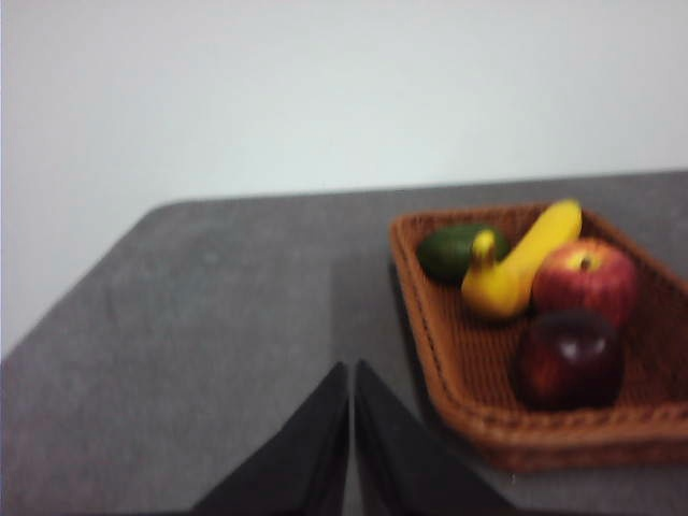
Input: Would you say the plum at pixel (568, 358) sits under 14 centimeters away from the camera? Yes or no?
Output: No
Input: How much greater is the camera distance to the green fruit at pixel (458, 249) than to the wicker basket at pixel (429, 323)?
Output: 12.4 centimeters
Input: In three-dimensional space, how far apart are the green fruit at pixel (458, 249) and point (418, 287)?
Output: 9.9 centimeters
